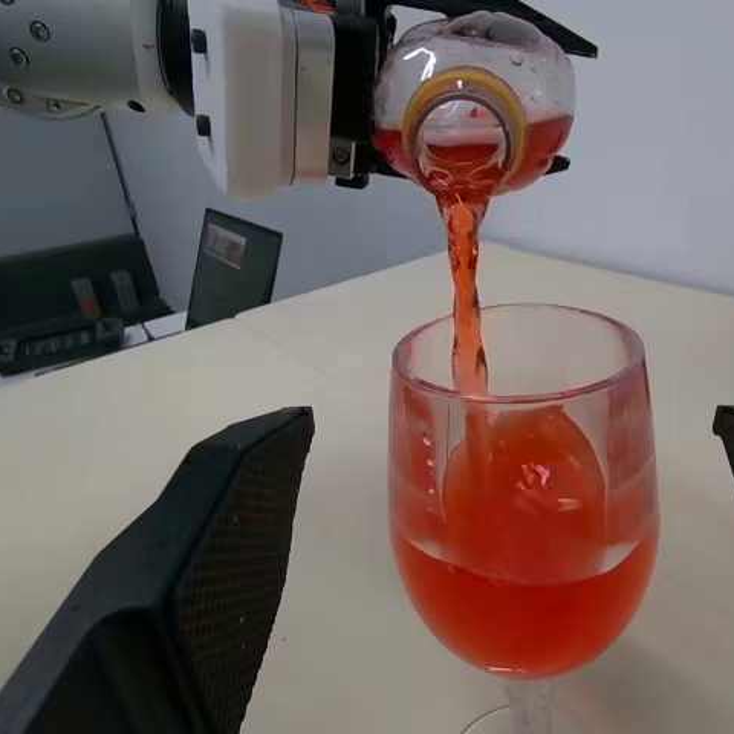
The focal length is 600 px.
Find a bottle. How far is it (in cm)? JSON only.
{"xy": [476, 92], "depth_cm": 15.1}
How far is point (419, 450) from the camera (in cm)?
14.5
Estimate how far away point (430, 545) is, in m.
0.148
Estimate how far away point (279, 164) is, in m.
0.170
